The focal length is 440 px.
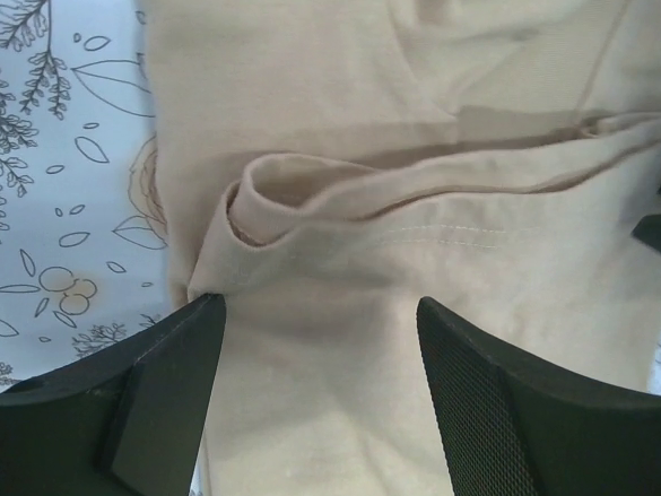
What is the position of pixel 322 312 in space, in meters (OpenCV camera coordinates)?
(-0.003, 0.023, 0.158)

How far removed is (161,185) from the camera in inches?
5.23

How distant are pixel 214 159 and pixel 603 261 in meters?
0.176

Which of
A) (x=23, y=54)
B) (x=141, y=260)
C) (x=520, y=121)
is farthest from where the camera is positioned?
(x=520, y=121)

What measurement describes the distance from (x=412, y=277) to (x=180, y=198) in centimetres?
8.6

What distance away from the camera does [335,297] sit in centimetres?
15.7

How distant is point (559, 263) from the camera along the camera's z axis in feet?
0.625

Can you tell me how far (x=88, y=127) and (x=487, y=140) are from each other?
5.17 inches

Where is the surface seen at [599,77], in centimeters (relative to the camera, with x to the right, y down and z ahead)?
(10.3, -6.5, 17.0)

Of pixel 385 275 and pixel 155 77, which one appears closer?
pixel 155 77

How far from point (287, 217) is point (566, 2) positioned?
0.394 ft

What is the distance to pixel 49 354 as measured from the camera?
0.462 feet

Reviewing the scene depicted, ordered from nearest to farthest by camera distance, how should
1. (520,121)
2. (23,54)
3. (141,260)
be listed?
(23,54)
(141,260)
(520,121)

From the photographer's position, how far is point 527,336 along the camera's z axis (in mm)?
200

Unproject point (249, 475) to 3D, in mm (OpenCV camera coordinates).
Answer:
(-32, 89, 172)

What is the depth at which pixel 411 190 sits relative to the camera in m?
0.151

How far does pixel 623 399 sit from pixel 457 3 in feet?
0.385

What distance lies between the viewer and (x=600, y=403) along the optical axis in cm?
6.0

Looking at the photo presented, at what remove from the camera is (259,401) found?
16.2 centimetres

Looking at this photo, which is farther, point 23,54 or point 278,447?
point 278,447

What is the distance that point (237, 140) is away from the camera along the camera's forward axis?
0.439ft

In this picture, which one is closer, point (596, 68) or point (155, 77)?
point (155, 77)

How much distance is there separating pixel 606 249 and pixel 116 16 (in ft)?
0.681
